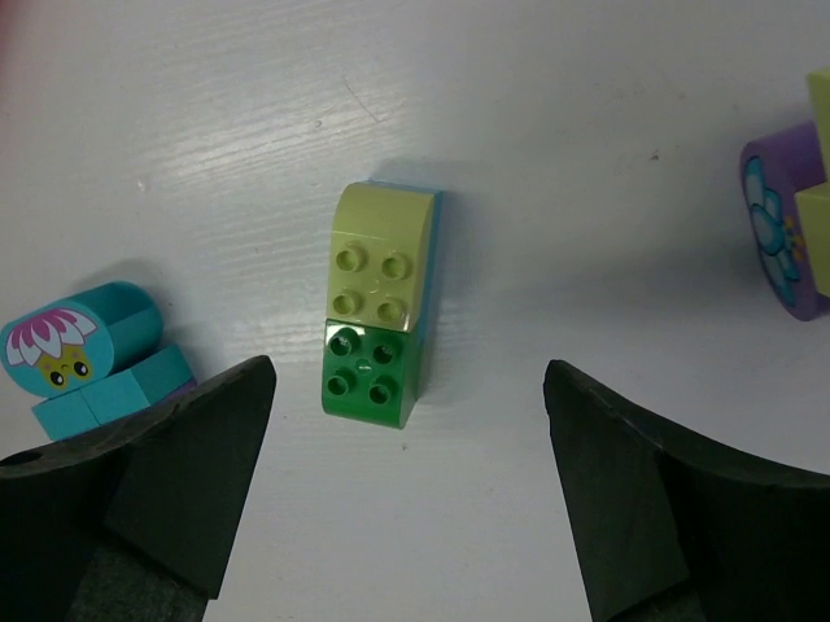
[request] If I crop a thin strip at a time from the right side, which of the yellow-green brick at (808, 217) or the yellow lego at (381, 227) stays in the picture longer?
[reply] the yellow lego
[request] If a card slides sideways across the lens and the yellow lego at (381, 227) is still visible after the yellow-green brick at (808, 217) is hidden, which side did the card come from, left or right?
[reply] right
